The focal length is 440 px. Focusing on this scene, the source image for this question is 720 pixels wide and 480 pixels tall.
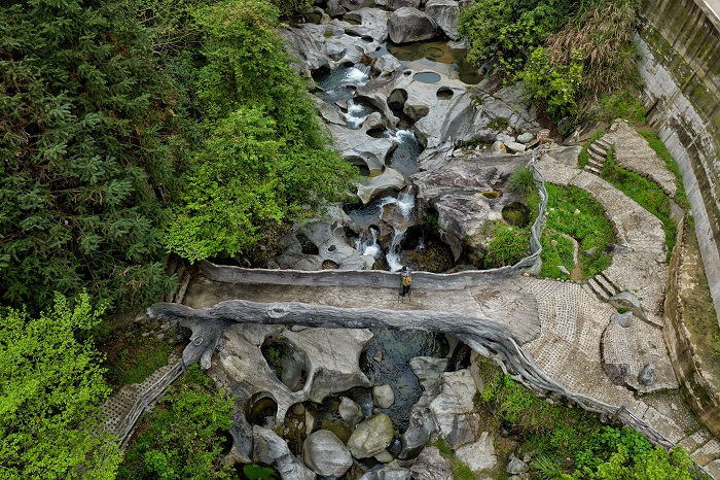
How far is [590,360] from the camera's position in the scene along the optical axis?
1603 centimetres

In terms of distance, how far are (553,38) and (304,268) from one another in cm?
2067

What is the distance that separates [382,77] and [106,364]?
2783 centimetres

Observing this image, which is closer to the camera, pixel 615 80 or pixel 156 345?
pixel 156 345

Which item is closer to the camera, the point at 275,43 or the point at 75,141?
the point at 75,141

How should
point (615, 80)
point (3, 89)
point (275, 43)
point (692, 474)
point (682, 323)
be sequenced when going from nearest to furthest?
1. point (3, 89)
2. point (692, 474)
3. point (682, 323)
4. point (275, 43)
5. point (615, 80)

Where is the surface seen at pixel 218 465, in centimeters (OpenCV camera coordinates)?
(-501, 797, 1558)

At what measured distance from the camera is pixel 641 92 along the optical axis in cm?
2531

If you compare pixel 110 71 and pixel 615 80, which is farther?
pixel 615 80

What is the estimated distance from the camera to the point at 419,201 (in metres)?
24.6

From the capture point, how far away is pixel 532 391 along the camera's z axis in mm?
15477

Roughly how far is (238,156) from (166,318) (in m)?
6.83

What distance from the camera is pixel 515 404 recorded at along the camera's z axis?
1538 cm

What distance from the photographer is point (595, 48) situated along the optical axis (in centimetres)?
2527

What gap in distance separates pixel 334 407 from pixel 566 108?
70.2ft

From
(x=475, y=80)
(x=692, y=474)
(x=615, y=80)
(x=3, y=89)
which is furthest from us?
(x=475, y=80)

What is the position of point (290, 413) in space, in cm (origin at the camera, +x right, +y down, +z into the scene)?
(-286, 714, 1811)

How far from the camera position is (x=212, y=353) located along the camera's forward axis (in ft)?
55.8

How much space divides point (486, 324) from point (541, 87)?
16991 mm

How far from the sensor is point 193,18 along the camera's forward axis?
20.8m

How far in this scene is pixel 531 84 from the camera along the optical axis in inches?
1047

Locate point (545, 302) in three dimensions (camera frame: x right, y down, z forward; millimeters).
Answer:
(7492, 2511, 17734)

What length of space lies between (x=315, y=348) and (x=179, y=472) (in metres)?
6.69
